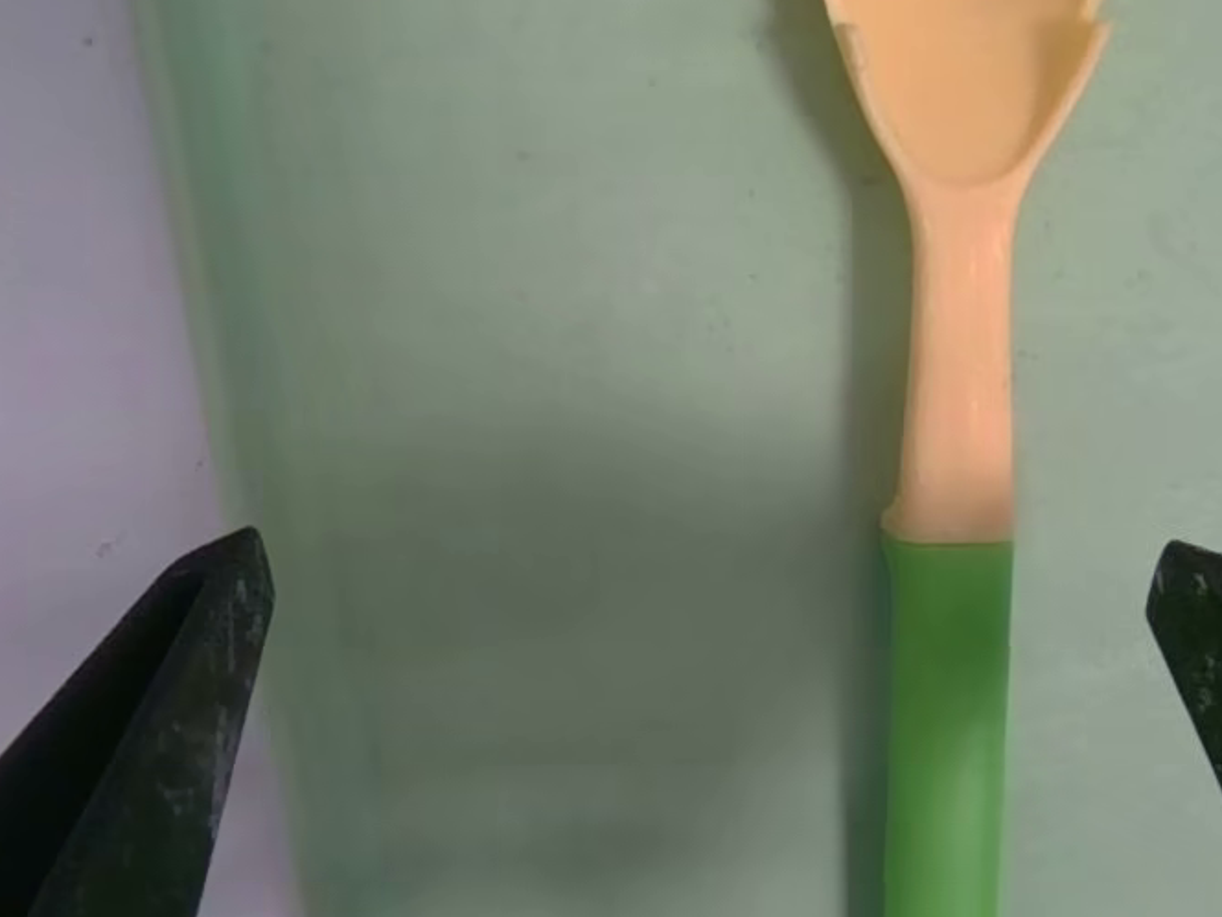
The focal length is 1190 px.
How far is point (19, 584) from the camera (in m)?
0.152
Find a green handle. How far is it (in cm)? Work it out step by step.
Position in the image: (948, 733)
Edges: (887, 823), (1001, 825)
Apparent size = sqrt((1001 - 887)^2 + (825 - 823)^2) = 114 px
Physical size: about 1.4 cm
Distance from the camera = focal length * physical size / apparent size = 1190 * 1.4 / 114 = 14.6 cm
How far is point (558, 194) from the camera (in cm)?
14.3
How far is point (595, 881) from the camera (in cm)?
15.7
